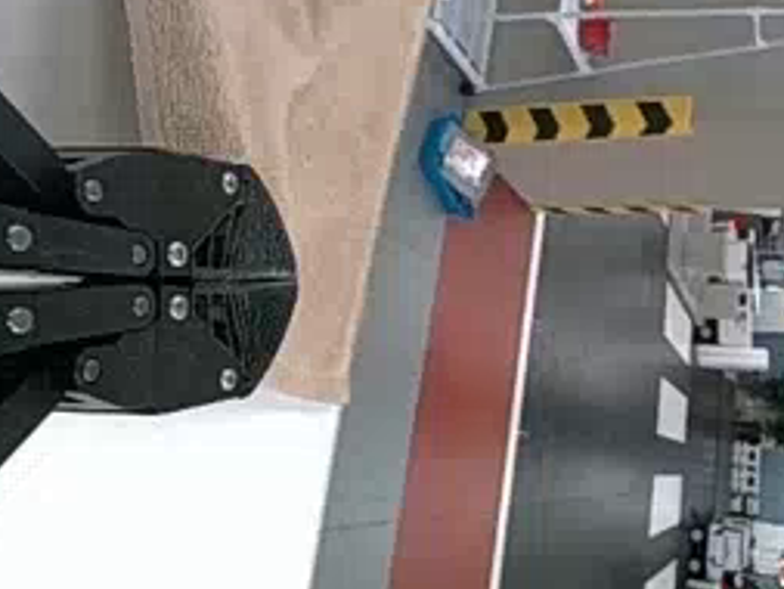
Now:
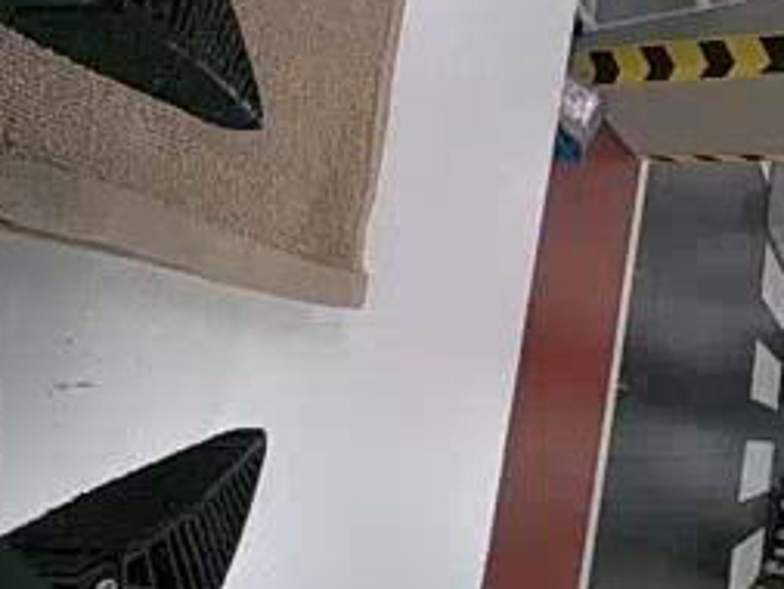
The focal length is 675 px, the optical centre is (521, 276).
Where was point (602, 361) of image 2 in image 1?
[502, 409]
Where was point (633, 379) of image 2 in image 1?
[535, 426]
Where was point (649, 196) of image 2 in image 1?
[547, 246]
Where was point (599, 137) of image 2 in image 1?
[492, 193]
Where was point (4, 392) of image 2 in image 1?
out of view
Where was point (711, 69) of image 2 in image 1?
[594, 130]
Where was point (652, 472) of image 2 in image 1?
[558, 515]
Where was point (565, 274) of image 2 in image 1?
[462, 325]
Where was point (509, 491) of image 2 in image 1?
[407, 547]
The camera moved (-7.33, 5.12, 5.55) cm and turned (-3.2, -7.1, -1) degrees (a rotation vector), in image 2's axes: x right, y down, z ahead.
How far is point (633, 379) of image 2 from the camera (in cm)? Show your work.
Match in image 1: (535, 426)
Lens distortion: small
Without the rotation = (535, 426) rotated by (3.2, 7.1, 1) degrees = (616, 389)
Shift in x = 616 - 633 = -17 px
Pixels from centre = 616 - 521 = 95 px
Depth = (focal length × move right - pixels from centre × move ahead) / shift = (675 × (-7.33) - 95 × 5.55) / (-17) = (-4947.75 - 527.25) / (-17) = -5475 / (-17) = 322.1 cm
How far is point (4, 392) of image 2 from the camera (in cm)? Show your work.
Match in image 1: out of view, so can't triangulate
Depth ≈ 18.4 cm
